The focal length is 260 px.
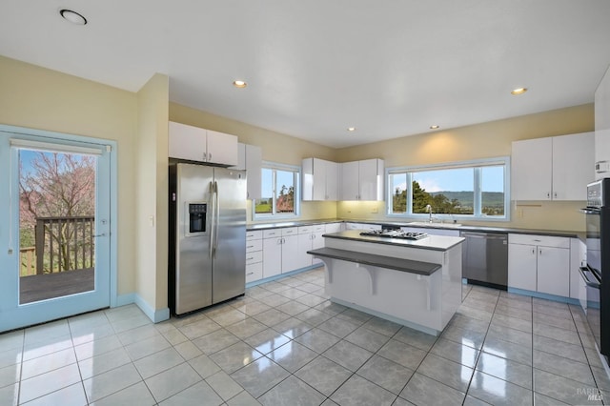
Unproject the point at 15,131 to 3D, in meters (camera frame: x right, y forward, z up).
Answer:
(-3.00, 2.66, 0.74)

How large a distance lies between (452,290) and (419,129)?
3.24 meters

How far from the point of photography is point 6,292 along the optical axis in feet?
8.65

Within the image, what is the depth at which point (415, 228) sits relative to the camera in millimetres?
4691

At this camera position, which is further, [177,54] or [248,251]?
[248,251]

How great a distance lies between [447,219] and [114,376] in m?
5.35

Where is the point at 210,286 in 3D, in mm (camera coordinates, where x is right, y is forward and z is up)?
(-1217, 3297, -1070)

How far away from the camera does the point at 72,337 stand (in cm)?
259

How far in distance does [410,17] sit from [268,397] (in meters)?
3.03

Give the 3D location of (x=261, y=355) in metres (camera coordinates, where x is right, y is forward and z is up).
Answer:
(-0.39, 2.33, -1.38)

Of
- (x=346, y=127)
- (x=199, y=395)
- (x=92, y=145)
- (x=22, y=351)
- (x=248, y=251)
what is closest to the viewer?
(x=199, y=395)

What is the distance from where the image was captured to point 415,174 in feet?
18.2

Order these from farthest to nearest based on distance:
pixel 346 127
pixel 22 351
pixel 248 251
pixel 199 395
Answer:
pixel 346 127
pixel 248 251
pixel 22 351
pixel 199 395

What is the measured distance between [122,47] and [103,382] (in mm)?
2903

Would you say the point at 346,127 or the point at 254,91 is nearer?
the point at 254,91

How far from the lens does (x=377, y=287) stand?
3023 millimetres

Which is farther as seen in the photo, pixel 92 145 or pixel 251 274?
pixel 251 274

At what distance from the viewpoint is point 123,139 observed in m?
3.36

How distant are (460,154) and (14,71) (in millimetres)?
6326

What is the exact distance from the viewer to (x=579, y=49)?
7.81 ft

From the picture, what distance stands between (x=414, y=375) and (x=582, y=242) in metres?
2.92

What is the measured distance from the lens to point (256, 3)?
188 cm

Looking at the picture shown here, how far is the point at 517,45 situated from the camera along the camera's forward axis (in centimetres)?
232
